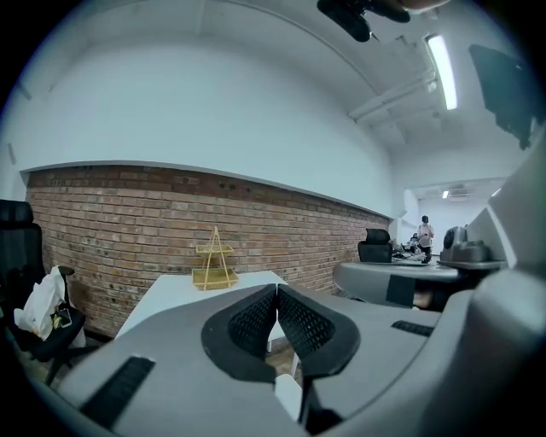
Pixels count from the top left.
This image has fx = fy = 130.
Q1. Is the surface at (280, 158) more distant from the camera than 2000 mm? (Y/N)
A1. N

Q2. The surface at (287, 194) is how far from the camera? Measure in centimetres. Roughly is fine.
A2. About 108 cm

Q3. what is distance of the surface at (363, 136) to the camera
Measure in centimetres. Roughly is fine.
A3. About 158 cm

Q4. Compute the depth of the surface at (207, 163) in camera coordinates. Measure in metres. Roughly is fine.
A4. About 0.68 m

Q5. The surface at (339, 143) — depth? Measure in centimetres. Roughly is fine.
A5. About 126 cm

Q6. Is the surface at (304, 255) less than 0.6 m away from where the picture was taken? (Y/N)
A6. N

